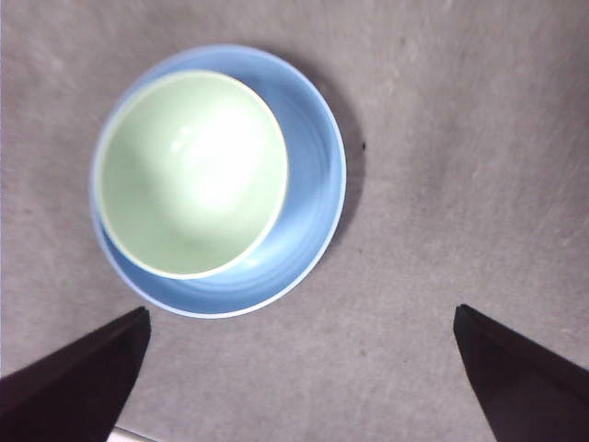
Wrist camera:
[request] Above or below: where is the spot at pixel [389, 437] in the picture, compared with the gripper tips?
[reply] below
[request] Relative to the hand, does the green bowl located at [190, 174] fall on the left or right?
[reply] left
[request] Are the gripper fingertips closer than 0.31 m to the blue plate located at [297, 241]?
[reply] yes
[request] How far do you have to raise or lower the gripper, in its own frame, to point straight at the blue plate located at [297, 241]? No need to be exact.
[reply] 0.05 m down
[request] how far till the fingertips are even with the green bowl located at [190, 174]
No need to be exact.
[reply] 0.22 m
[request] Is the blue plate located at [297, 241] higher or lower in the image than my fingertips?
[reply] higher
